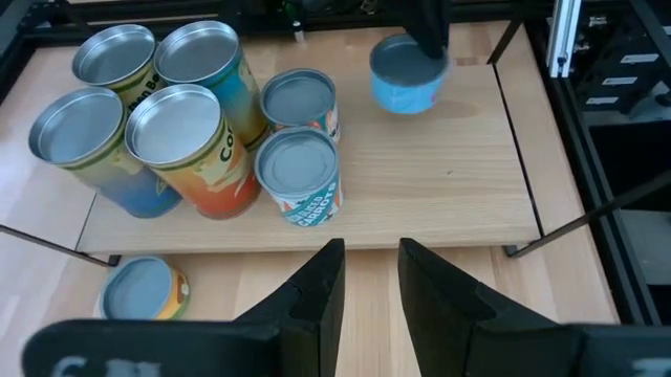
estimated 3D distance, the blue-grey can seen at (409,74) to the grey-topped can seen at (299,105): 9.4cm
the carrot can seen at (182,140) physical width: 6.1cm
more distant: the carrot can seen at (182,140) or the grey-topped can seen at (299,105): The grey-topped can
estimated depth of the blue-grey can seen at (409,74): 27.2cm
